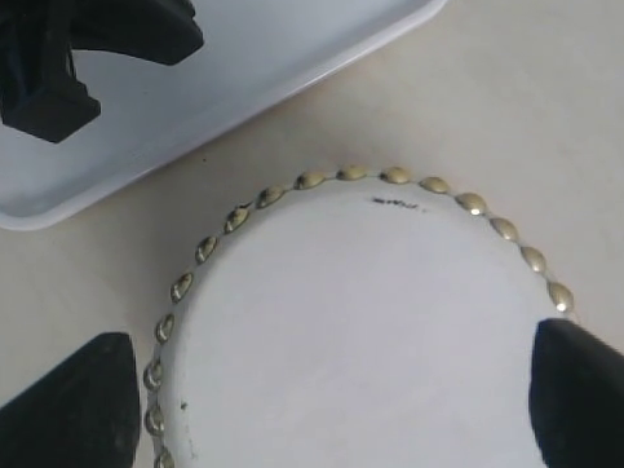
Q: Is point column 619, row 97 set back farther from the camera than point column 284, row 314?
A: yep
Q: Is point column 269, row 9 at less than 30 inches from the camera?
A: yep
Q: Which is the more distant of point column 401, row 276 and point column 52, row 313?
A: point column 52, row 313
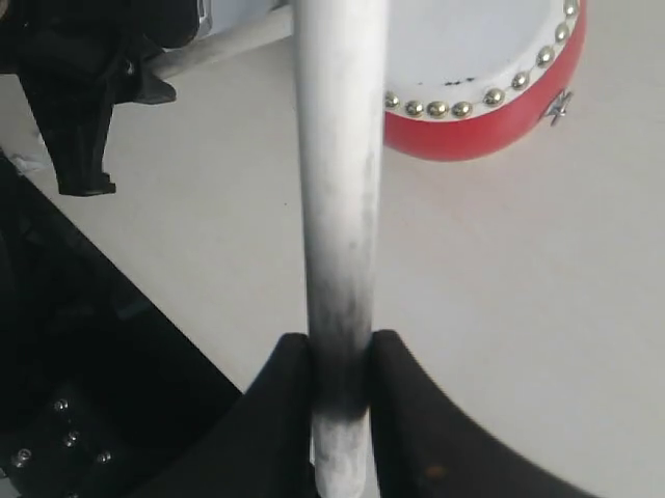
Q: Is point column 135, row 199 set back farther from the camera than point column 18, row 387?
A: nope
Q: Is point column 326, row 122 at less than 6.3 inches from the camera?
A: yep
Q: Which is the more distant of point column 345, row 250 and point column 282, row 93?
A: point column 282, row 93
